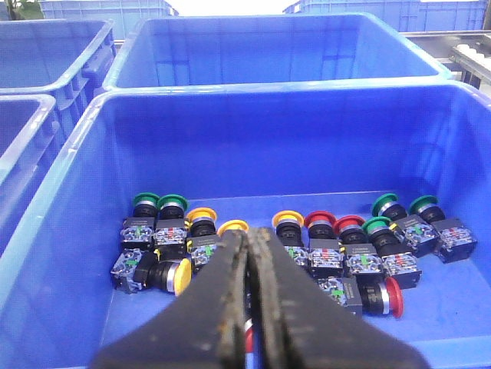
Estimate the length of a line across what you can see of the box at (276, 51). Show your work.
Real size ≈ 42.8 cm
Endpoints: (118, 54), (420, 49)
Size in the image = √((420 - 118)² + (54 - 49)²) = 302 px
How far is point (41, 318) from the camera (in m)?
0.25
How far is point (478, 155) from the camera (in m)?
0.42
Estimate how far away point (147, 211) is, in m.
0.45
